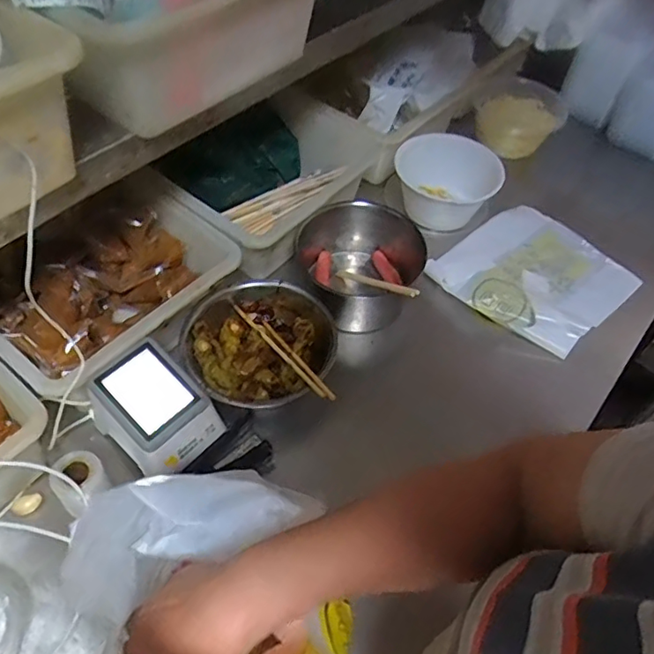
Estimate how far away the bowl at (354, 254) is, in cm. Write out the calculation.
Edges: (294, 253), (427, 253)
Actual size: about 18.6 cm
Apparent size = 427 - 294 = 133 px
Focal length: about 560 px
Depth = focal length * actual size / apparent size = 560 * 18.6 / 133 = 78.3 cm
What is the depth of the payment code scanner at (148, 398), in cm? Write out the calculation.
Edges: (108, 367), (194, 460)
Actual size: about 13.7 cm
Apparent size = sqrt((194 - 108)^2 + (460 - 367)^2) = 127 px
Depth = focal length * actual size / apparent size = 560 * 13.7 / 127 = 60.4 cm
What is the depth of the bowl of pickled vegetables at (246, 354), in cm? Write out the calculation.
Edges: (179, 344), (338, 344)
Actual size: about 19.8 cm
Apparent size = 338 - 179 = 159 px
Depth = focal length * actual size / apparent size = 560 * 19.8 / 159 = 69.7 cm
